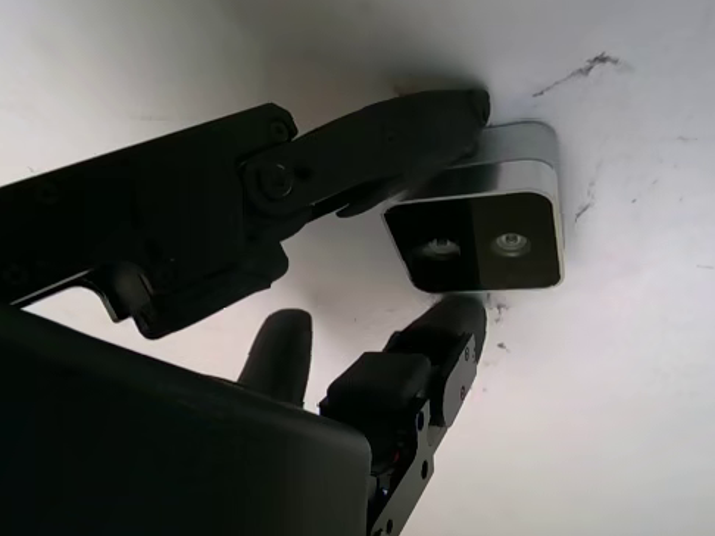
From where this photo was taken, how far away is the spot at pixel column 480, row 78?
~13.2 cm
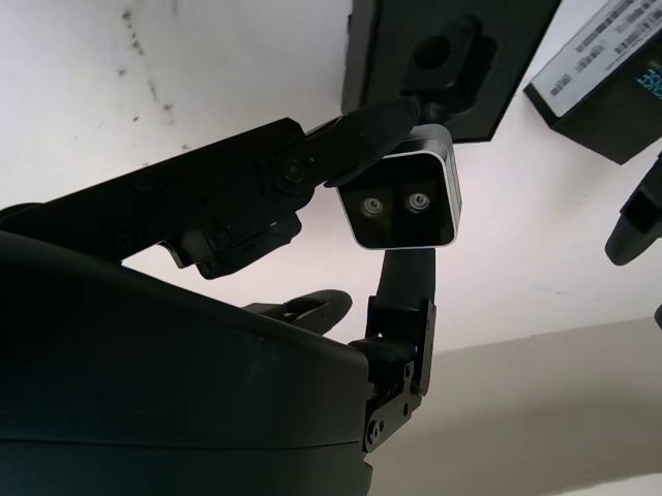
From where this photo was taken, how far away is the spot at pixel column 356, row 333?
~59.9 cm
